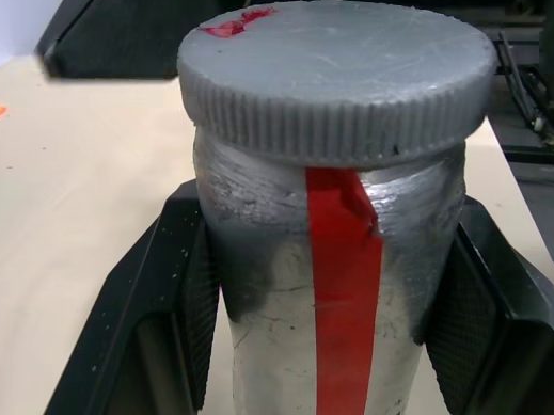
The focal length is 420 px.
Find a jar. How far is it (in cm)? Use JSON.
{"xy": [321, 246], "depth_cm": 5.9}
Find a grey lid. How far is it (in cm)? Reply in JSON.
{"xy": [323, 83], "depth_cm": 5.5}
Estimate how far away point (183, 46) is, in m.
0.063
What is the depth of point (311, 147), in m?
0.053
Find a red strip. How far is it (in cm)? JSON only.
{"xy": [343, 220], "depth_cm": 5.7}
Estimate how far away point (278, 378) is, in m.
0.074
